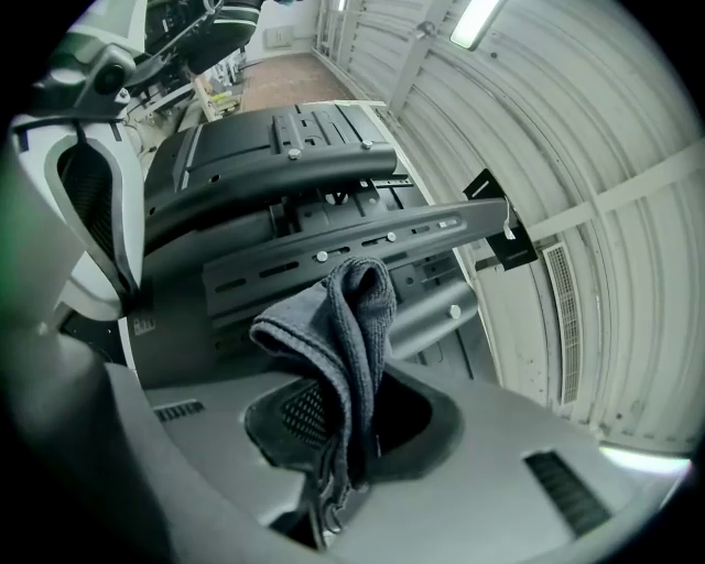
The spot at pixel (323, 410) is how far from the camera (centimeters)? No need to be exact. Tell me briefly.
The z-distance from the camera to the spot at pixel (323, 410) is 7 cm.
Range to the spot at pixel (394, 169) (centimeters)? No need to be exact. Tell me briefly.
From the viewpoint of this photo, the spot at pixel (394, 169) is 20 cm away.
How far is the spot at pixel (241, 166) from me, looking through this camera (centimeters)? No need to be exact. Tell me briefly.
Seen from the camera, the spot at pixel (241, 166) lies at a depth of 14 cm.
From this vantage point, how far off is the spot at pixel (321, 261) (centimeters)? No need to be exact. Tell me briefly.
Looking through the camera, the spot at pixel (321, 261) is about 18 cm away.
Find the depth of the spot at pixel (455, 206). Report lengths in centimeters. No need to be exact. Tell me briefly.
Measured from the camera, the spot at pixel (455, 206) is 24 cm away.
Estimate how far from the lens the spot at pixel (384, 160) is. Report lengths in centimeters. No need to be exact. Tell me briefly.
The spot at pixel (384, 160) sits 19 cm from the camera.
For this image, determine the depth of the spot at pixel (288, 369). Report lengths in centimeters. No need to be exact. Tell me briefly.
The range from the camera to the spot at pixel (288, 369) is 8 cm.
